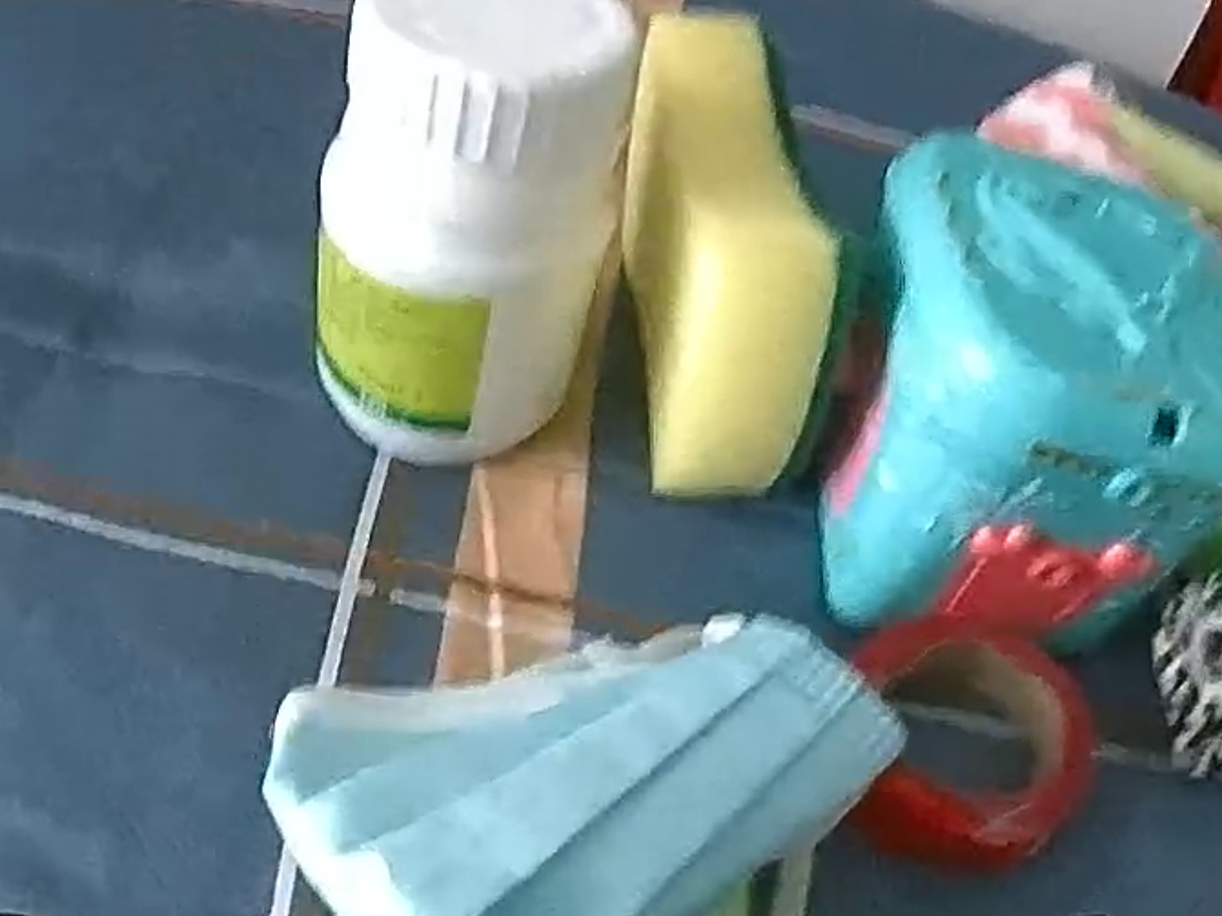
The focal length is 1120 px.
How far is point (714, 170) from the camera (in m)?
0.206
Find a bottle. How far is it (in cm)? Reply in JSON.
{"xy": [492, 64], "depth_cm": 16.5}
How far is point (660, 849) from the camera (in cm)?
15.3
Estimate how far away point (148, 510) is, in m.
0.225
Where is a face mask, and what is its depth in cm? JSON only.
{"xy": [512, 845], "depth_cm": 14.7}
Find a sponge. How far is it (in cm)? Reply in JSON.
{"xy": [734, 261], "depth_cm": 18.8}
